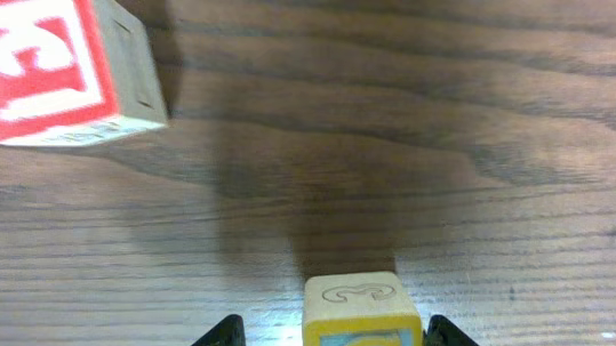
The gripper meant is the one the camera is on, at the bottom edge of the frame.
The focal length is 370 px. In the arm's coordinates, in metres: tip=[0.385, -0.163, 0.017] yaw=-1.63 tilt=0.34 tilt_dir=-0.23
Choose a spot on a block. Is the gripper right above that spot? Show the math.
Block: at (364, 327)
Spot straight below the gripper: (328, 337)
Offset right in the image ~ 0.009 m
Offset up in the image ~ 0.006 m
Image right, in the arm's axes = (cos(yaw), sin(yaw)) = (cos(-1.63), sin(-1.63)) = (-0.059, -0.998)
Image up, in the arm's axes = (-sin(yaw), cos(yaw)) = (0.998, -0.059)
Move = offset right * image right + offset up * image up = 0.009 * (-0.059, -0.998) + 0.006 * (0.998, -0.059) = (0.005, -0.009) m
Target = tip + move = (0.385, -0.163) + (0.005, -0.009) = (0.390, -0.172) m
Distance to move = sqrt(0.005**2 + (-0.009)**2) = 0.010 m
Lined up (within 0.02 m)? 0.010 < 0.02, so yes
